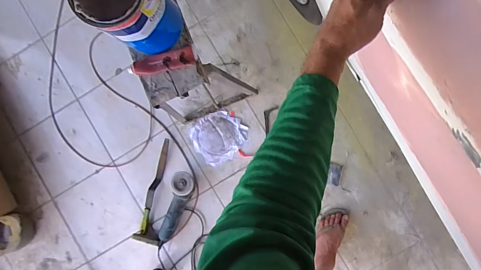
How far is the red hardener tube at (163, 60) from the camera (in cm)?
82.5
